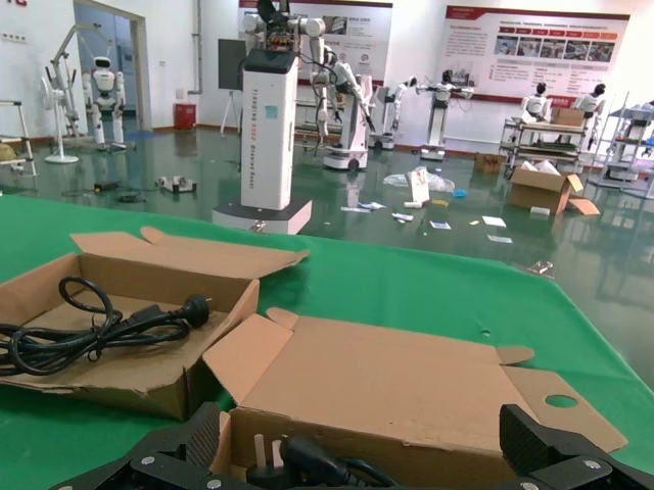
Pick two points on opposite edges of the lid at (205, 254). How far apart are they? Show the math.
Physical size ≈ 31.1 cm
Edges: (72, 235), (288, 266)
Size in the image = √((288 − 72)² + (266 − 235)²) = 218 px
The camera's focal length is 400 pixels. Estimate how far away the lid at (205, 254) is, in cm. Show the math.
Distance from the camera = focal length × physical size / size in the image = 400 × 31.1 / 218 = 57.1 cm
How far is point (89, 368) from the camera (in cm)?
38.8
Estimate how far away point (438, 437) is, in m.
0.292
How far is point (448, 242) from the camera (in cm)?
318.9
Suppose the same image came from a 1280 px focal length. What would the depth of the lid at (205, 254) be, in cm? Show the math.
Distance from the camera = focal length × physical size / size in the image = 1280 × 31.1 / 218 = 182.6 cm
